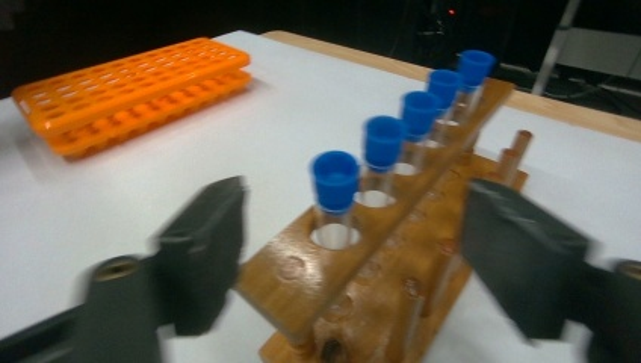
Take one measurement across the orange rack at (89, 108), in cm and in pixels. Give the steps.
Real size ≈ 22.9 cm
Edges: (32, 126), (240, 69)
Apparent size = √((240 − 32)² + (126 − 69)²) = 216 px
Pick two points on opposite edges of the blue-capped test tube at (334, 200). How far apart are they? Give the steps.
Real size ≈ 1.3 cm
Edges: (316, 200), (353, 200)
Apparent size = 353 − 316 = 37 px
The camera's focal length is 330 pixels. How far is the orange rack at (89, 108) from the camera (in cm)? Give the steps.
Depth = focal length × real size / apparent size = 330 × 22.9 / 216 = 35.0 cm
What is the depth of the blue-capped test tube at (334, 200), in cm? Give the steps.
Depth = focal length × real size / apparent size = 330 × 1.3 / 37 = 11.6 cm
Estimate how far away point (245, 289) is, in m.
0.121
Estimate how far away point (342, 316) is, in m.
0.184
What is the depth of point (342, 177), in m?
0.112
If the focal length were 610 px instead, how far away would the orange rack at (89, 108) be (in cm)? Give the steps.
Depth = focal length × real size / apparent size = 610 × 22.9 / 216 = 64.7 cm
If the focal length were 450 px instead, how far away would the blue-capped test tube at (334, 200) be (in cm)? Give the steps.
Depth = focal length × real size / apparent size = 450 × 1.3 / 37 = 15.8 cm
